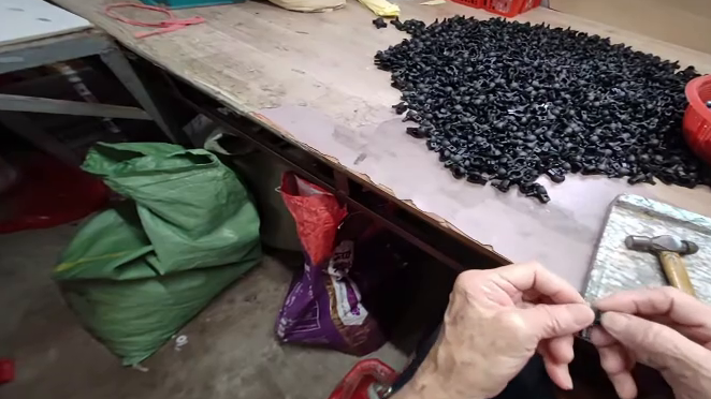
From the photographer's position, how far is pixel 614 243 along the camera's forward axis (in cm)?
29.4

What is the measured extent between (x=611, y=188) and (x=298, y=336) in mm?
779

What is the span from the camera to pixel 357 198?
0.497m

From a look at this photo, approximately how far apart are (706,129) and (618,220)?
216mm

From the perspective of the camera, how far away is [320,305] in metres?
0.837

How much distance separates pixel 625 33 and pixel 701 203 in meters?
0.739

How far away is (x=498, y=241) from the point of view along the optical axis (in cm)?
32.3

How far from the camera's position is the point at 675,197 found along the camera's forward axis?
13.46 inches

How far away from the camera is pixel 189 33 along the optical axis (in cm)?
67.8

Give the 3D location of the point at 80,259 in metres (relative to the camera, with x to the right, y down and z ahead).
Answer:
(-0.625, 0.181, 1.006)

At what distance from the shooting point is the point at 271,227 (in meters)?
0.985

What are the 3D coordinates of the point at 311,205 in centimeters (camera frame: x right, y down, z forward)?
(-6.2, 1.1, 56.3)

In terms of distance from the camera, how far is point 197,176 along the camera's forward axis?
698 mm

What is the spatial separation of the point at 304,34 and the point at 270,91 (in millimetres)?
266

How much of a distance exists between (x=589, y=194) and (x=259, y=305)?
0.963m

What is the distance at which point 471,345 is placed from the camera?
17.9 cm

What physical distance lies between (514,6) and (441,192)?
0.793 m

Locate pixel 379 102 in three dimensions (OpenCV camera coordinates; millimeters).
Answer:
(36, -193, 502)
